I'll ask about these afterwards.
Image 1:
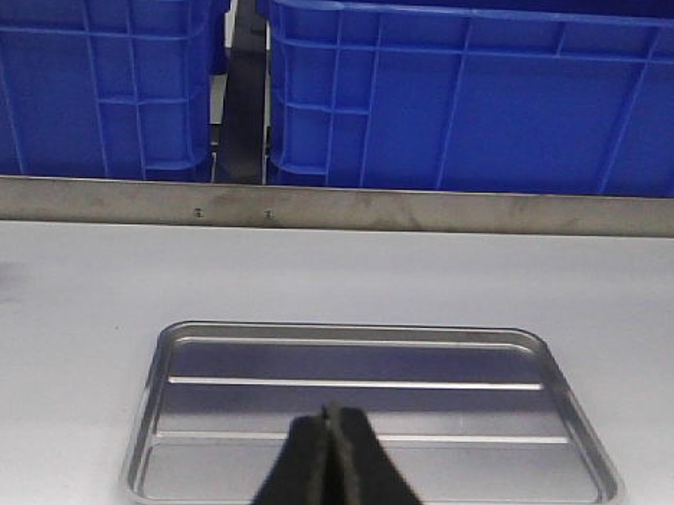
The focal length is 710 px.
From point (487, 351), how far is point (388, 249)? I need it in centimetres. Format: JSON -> {"estimate_cm": 14.2}
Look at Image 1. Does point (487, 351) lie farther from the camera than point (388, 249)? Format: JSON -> {"estimate": false}
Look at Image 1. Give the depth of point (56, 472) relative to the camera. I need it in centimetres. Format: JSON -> {"estimate_cm": 33.8}
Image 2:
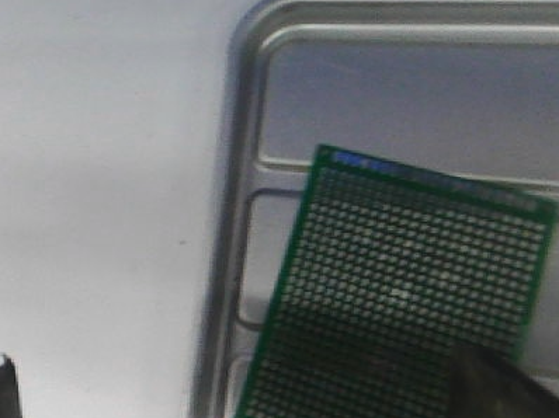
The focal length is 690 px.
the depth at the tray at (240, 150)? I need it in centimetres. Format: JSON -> {"estimate_cm": 19.3}
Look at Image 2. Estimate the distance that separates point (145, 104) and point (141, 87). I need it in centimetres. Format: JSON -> {"estimate_cm": 0.6}
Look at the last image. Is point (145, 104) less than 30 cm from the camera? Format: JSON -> {"estimate": true}
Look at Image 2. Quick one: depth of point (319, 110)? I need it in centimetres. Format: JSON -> {"estimate_cm": 19.5}
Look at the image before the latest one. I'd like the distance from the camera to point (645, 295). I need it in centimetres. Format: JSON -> {"estimate_cm": 52.8}
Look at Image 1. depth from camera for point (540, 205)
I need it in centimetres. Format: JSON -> {"estimate_cm": 59.3}
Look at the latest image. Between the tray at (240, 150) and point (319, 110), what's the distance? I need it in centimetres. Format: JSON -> {"estimate_cm": 2.5}
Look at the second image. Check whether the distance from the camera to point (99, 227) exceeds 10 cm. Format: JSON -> {"estimate": true}
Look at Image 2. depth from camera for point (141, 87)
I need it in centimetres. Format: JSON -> {"estimate_cm": 20.8}
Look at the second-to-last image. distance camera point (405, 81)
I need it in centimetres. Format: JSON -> {"estimate_cm": 53.3}
